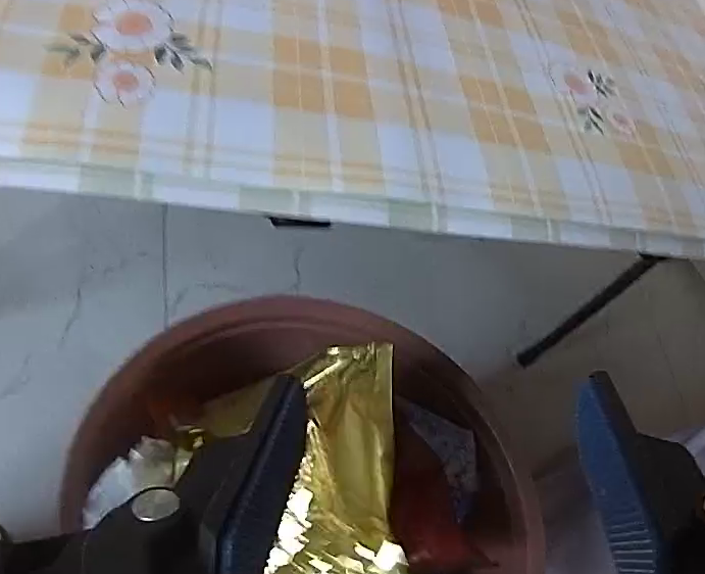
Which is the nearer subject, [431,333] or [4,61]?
[4,61]

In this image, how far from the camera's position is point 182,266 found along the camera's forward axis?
0.769 metres

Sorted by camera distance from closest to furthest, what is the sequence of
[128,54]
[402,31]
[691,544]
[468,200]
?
[691,544]
[128,54]
[468,200]
[402,31]

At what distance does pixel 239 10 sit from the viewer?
0.292 meters

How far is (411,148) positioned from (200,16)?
12.3 cm

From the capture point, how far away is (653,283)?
1.059m

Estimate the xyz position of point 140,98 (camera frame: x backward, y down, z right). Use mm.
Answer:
(-247, -77, -91)

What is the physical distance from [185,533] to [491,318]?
84.9 centimetres

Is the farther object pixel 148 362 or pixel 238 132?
pixel 148 362

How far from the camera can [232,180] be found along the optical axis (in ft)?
0.811

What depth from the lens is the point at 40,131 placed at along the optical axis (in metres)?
0.223

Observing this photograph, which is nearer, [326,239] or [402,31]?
[402,31]

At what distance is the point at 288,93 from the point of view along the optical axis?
0.278 m

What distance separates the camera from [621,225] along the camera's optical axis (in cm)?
32.0

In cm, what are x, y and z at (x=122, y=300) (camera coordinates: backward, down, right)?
(-72.0, 2.1, -27.6)

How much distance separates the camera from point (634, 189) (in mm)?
339

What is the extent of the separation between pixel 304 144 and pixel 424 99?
0.258ft

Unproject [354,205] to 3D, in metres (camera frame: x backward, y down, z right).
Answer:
(-0.269, -0.035, 0.001)

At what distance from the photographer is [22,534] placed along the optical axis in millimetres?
563

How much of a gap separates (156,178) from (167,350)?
0.105m

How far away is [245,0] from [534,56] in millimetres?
187

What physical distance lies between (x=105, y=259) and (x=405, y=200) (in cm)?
56.6

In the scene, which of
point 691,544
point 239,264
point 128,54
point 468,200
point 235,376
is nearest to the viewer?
point 691,544
